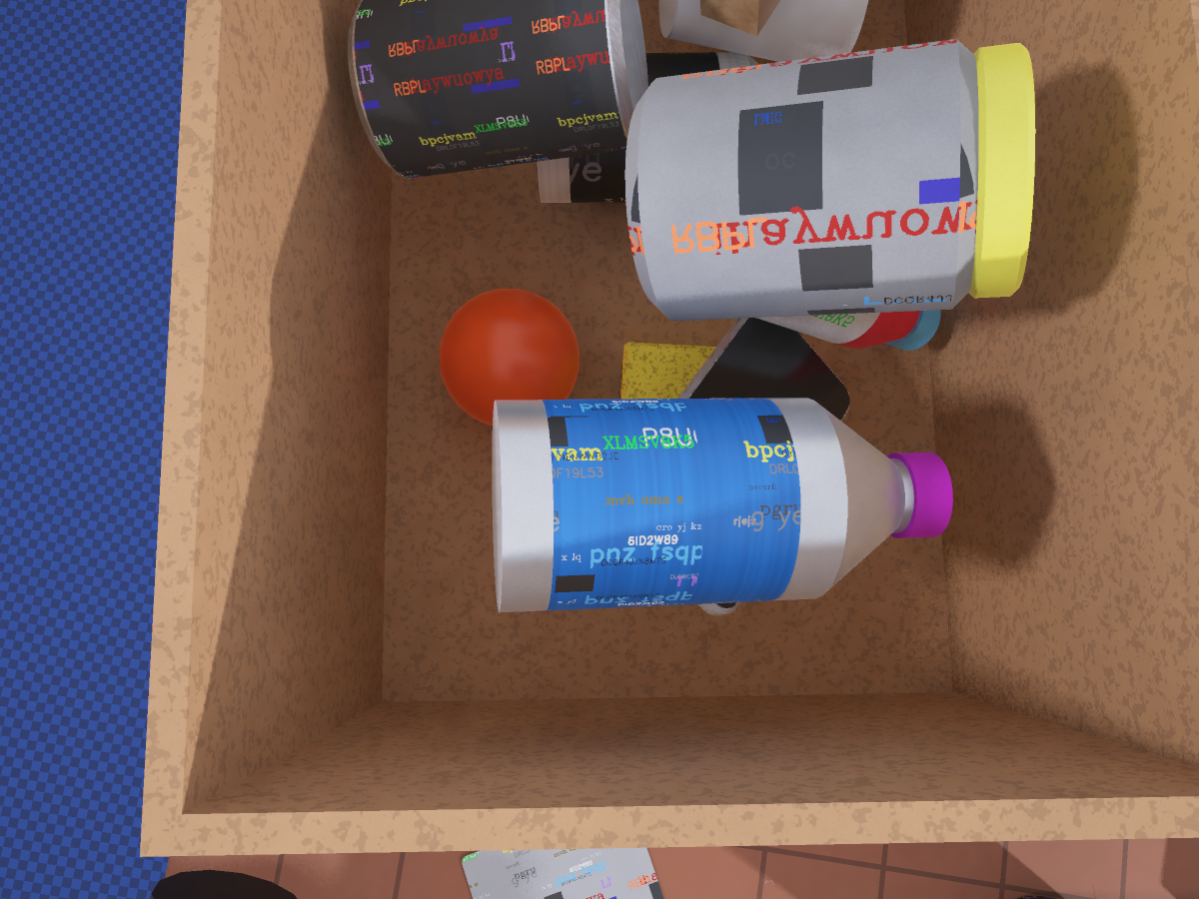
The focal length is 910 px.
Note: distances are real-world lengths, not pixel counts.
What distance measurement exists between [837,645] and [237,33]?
36.3 centimetres

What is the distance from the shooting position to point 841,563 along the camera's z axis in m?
0.285

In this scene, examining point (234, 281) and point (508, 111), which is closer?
point (234, 281)

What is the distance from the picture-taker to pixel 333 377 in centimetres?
36.8

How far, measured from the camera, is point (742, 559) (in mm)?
278

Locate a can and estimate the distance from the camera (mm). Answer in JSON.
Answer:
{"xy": [495, 80], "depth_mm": 346}

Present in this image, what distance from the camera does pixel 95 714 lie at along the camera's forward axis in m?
1.311

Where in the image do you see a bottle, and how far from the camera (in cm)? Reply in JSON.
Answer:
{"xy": [692, 501], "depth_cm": 27.1}

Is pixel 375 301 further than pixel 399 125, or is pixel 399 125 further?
pixel 375 301

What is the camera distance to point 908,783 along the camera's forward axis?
250 mm

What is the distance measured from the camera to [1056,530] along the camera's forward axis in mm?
343

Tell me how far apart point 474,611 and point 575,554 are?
0.196 metres

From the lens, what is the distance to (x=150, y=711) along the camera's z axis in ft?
0.762

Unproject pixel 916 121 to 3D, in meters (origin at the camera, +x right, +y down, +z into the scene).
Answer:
(0.092, -0.095, 0.262)

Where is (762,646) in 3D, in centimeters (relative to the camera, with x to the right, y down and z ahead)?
(8.1, 9.8, 44.8)

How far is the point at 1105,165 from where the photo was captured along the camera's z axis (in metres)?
0.307

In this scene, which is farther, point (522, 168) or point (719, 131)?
point (522, 168)

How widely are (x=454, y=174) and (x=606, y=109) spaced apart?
15.7 centimetres

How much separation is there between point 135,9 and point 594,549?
160.2 centimetres
